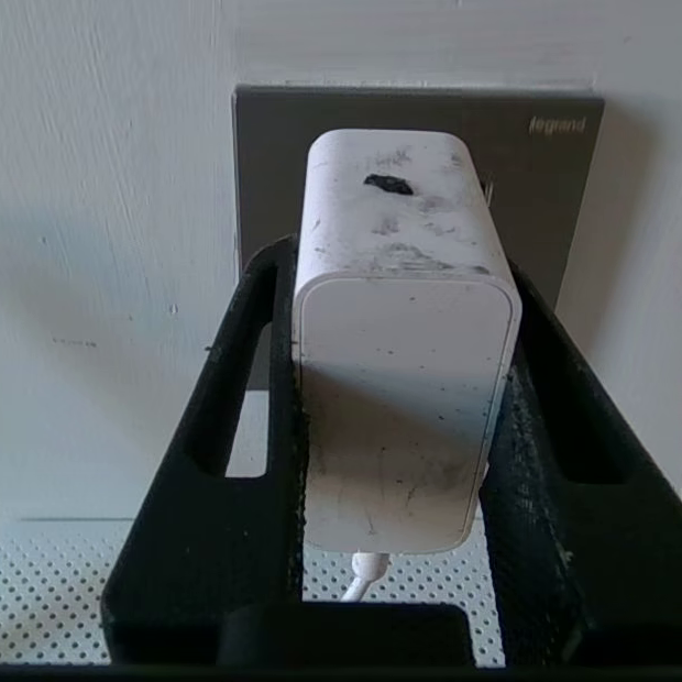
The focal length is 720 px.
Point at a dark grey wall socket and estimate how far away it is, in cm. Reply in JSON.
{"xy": [528, 130], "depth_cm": 17.3}
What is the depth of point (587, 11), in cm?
16.8
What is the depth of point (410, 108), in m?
0.17
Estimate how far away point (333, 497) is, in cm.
11.2
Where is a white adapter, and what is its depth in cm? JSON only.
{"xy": [406, 300], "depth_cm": 9.2}
